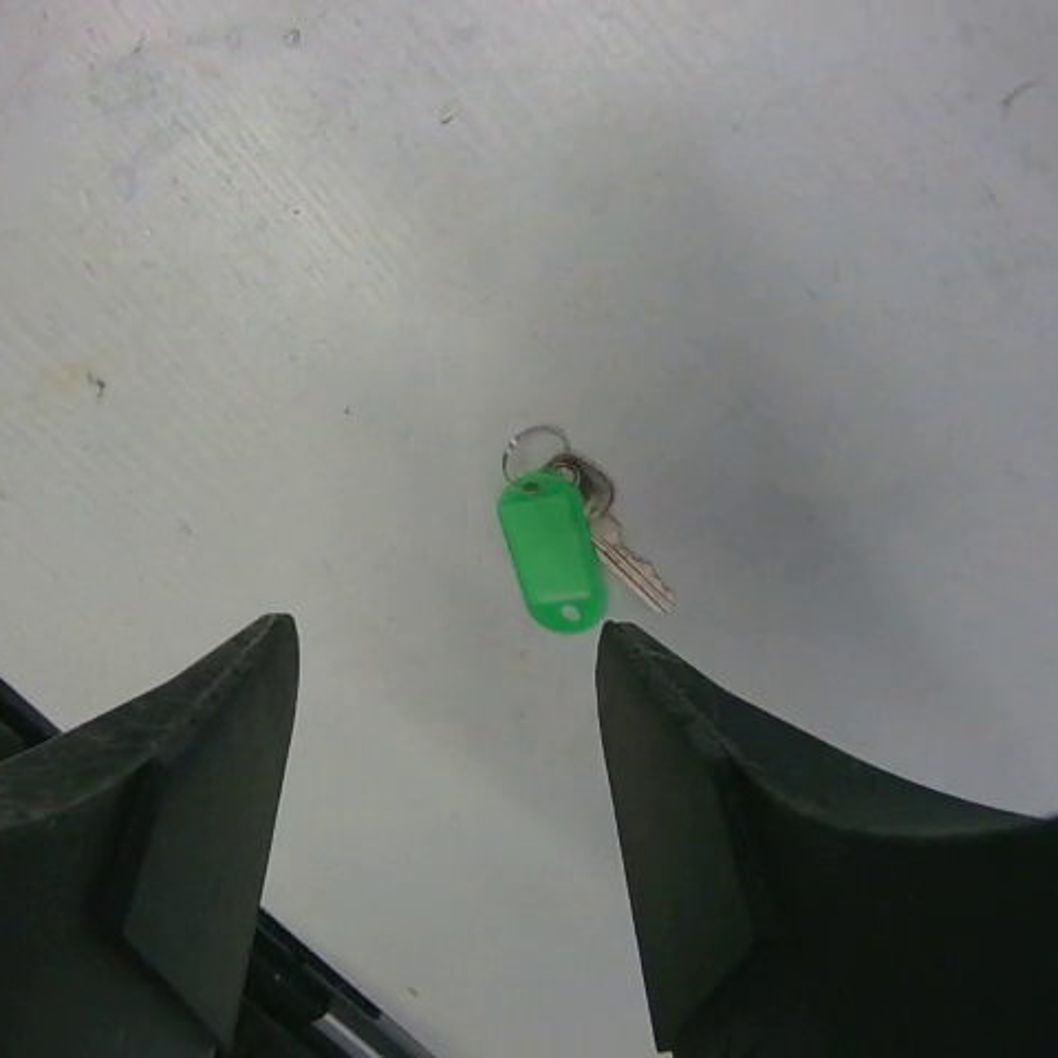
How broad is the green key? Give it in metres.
I'd estimate 0.021 meters.
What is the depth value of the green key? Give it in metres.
It's roughly 0.222 meters from the lens.
